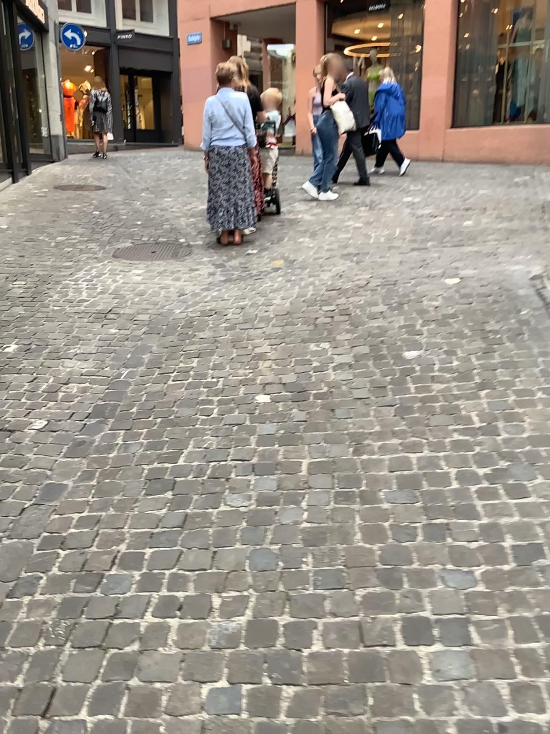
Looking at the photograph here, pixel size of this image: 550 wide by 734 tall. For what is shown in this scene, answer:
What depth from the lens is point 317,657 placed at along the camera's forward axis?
1.76 m

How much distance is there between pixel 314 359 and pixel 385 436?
34.7 inches

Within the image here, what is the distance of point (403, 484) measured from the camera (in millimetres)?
2432

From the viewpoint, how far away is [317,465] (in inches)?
102

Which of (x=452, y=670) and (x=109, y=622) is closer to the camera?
(x=452, y=670)

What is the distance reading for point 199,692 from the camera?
1683 mm

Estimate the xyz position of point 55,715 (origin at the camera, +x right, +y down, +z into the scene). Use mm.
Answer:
(-521, 825, 1647)

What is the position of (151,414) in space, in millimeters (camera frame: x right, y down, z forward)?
(-567, 216, 3133)

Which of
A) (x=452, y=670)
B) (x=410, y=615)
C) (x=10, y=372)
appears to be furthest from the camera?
(x=10, y=372)

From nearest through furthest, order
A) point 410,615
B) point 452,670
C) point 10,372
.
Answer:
point 452,670 < point 410,615 < point 10,372

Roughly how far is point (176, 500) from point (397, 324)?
75.7 inches

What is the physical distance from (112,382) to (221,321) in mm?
968

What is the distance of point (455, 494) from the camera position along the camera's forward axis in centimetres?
235

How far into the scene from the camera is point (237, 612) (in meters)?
1.92

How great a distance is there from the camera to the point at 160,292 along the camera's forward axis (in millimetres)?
4847

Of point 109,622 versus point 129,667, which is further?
point 109,622

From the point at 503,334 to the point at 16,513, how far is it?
2.51 m

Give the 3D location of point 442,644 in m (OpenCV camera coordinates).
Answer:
(0.42, 0.70, 1.76)

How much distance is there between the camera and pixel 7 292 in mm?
4924

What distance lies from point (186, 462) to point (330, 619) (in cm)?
101

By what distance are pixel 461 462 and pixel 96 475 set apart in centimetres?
138

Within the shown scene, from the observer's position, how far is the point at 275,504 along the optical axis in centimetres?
239
